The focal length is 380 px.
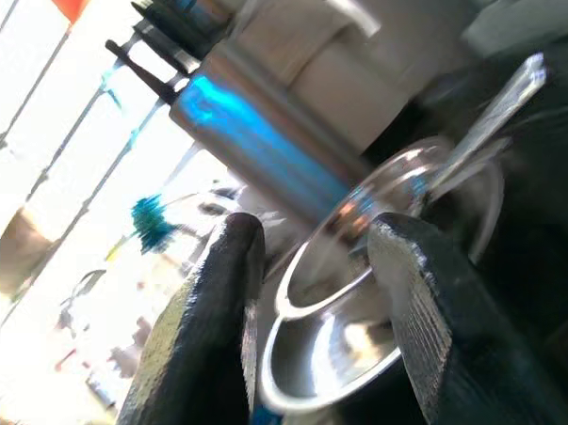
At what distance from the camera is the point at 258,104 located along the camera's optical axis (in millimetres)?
384

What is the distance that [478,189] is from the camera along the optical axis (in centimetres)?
18.1

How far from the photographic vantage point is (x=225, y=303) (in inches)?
2.45

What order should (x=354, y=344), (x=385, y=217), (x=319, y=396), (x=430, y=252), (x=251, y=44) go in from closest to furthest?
(x=430, y=252) → (x=385, y=217) → (x=319, y=396) → (x=354, y=344) → (x=251, y=44)

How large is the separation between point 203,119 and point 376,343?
288 mm

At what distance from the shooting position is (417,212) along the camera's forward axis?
0.203m

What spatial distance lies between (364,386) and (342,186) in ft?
0.810

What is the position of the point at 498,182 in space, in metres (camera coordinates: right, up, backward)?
(0.097, 0.013, -0.167)

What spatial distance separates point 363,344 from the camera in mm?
226

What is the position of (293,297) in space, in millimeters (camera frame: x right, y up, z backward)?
(6, -56, -246)

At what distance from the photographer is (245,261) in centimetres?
7.3

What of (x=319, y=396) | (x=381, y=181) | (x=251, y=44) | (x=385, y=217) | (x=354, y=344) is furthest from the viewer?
(x=251, y=44)

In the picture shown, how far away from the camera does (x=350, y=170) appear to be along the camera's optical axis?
387mm

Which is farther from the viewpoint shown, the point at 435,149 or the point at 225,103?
the point at 225,103

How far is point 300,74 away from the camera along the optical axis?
1.306ft

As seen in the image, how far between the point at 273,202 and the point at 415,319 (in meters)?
0.343

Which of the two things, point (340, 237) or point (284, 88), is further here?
point (284, 88)

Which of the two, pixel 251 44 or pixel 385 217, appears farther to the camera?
pixel 251 44

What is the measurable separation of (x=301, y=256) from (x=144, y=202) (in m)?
0.360

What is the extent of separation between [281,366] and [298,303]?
0.142 ft

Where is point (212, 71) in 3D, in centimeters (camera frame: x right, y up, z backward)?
(-7.4, 14.5, -38.4)

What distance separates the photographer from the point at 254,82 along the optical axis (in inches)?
15.01

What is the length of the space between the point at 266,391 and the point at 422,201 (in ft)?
0.448
